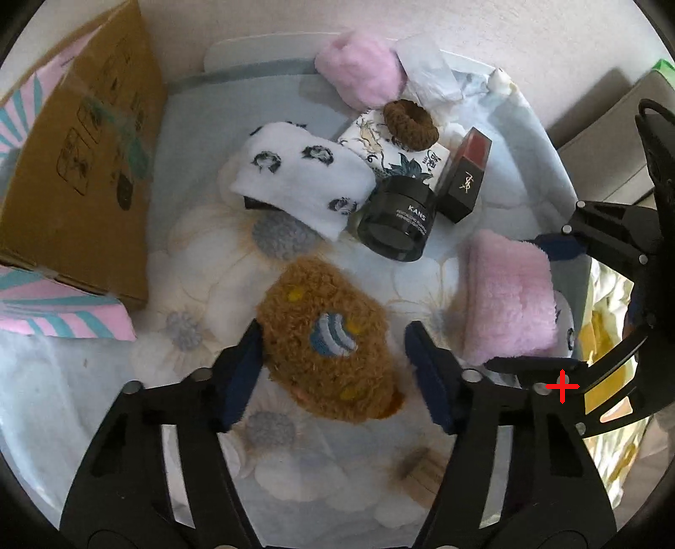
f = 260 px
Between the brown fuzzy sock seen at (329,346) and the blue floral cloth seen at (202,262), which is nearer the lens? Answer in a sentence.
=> In this photo, of the blue floral cloth seen at (202,262) and the brown fuzzy sock seen at (329,346), the one closer to the camera is the brown fuzzy sock.
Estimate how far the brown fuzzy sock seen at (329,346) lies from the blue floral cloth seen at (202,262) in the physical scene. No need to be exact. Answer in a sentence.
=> The blue floral cloth seen at (202,262) and the brown fuzzy sock seen at (329,346) sit about 9 cm from each other.
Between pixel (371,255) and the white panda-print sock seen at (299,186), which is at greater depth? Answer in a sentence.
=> Measured from the camera, the farther of pixel (371,255) and the white panda-print sock seen at (299,186) is pixel (371,255).
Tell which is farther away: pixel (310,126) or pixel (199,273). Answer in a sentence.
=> Seen from the camera, of pixel (310,126) and pixel (199,273) the further one is pixel (310,126).
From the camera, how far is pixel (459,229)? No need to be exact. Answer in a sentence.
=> The z-distance from the camera to pixel (459,229) is 16 cm.
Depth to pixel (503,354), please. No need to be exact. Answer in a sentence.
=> The camera's distance to pixel (503,354) comes out to 12 cm.
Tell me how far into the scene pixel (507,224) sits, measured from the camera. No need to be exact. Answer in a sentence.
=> Relative to the camera, pixel (507,224) sits at a depth of 17 cm.
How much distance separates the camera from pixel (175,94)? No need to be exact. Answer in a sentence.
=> The camera's distance to pixel (175,94) comes out to 16 cm.
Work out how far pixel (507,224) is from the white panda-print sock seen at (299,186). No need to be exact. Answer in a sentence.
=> Between pixel (507,224) and the white panda-print sock seen at (299,186), the distance is 16 cm.
